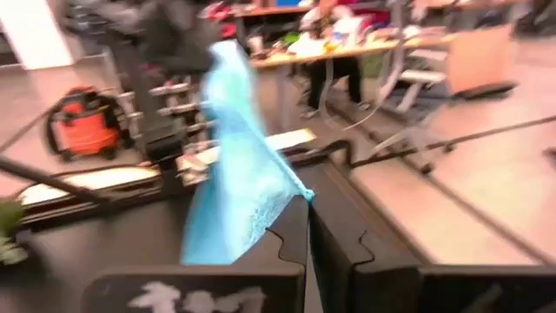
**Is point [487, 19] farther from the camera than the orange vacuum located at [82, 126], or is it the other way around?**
point [487, 19]

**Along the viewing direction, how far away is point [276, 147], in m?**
0.759

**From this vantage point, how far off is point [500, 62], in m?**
3.170

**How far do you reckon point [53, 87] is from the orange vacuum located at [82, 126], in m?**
2.223

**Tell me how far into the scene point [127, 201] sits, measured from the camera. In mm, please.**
603

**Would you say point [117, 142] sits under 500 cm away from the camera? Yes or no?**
yes

